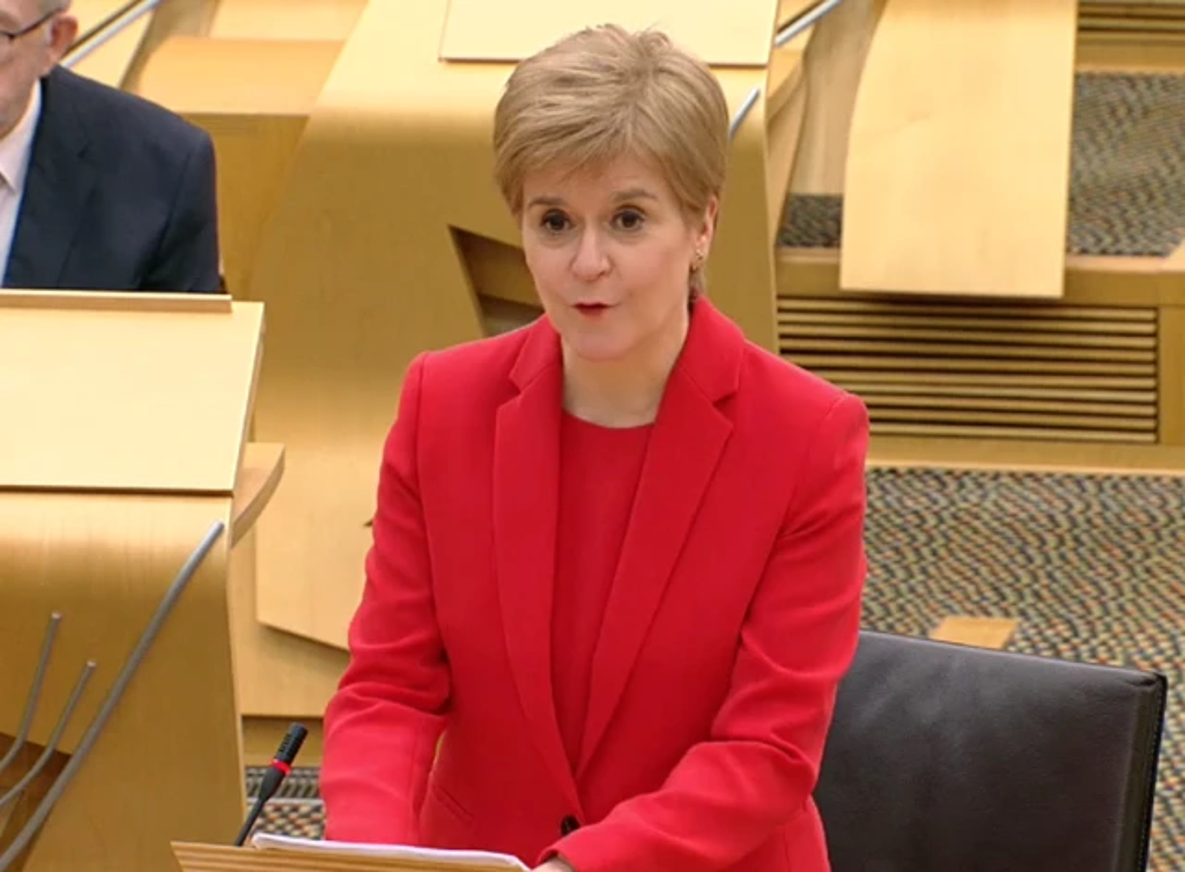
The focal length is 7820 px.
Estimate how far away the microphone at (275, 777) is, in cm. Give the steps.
Edge pixels: (302, 724), (239, 846)
True span parallel to the image plane: about 11.5 cm
Apparent span = sqrt((302 - 239)^2 + (846 - 724)^2) = 137 px
Distance = focal length * true span / apparent span = 7820 * 11.5 / 137 = 656.4 cm
